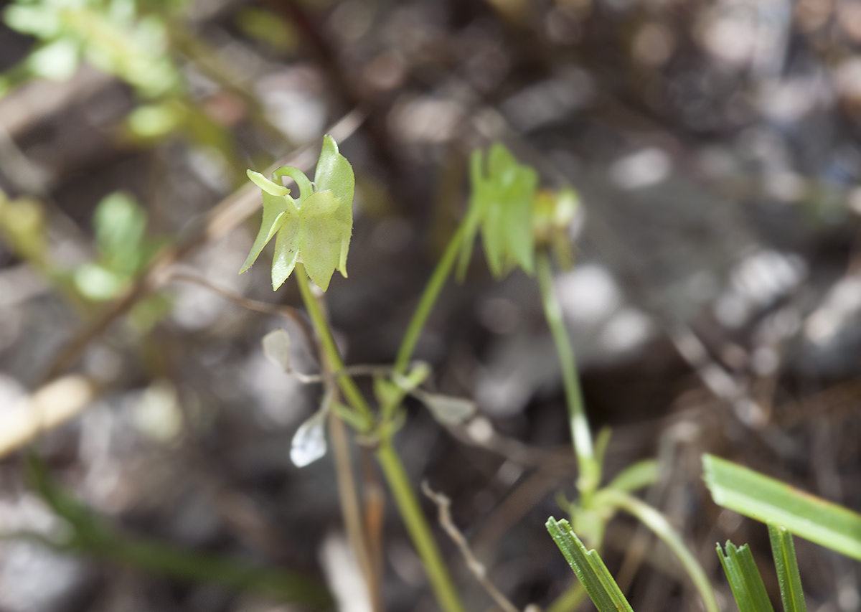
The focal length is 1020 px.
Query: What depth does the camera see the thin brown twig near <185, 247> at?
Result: Depth: 11.3cm.
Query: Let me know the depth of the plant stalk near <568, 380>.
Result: The camera is 10.5cm from the plant stalk near <568, 380>.
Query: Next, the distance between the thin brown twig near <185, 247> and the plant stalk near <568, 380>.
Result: It's about 4.4cm.
